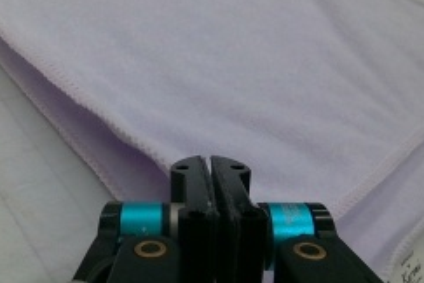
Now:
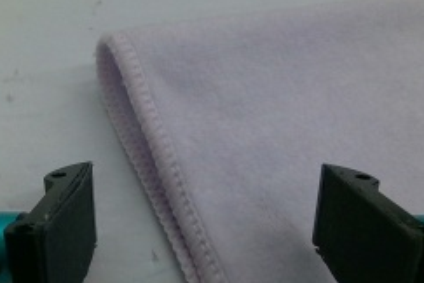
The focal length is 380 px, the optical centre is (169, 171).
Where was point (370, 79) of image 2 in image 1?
out of view
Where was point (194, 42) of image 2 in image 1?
out of view
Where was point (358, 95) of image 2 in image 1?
out of view
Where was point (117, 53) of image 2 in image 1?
out of view
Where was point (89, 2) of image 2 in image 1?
out of view
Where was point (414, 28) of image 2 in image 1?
out of view
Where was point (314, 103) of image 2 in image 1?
out of view
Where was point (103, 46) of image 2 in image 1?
out of view
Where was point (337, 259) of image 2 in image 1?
on the gripper
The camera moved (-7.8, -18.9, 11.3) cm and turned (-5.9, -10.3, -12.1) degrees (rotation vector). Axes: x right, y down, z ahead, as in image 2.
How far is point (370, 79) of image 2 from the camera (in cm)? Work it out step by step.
In image 1: out of view, so can't triangulate
Depth by eye ≈ 15.1 cm
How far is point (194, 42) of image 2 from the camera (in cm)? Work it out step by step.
In image 1: out of view, so can't triangulate
Depth by eye ≈ 11.5 cm
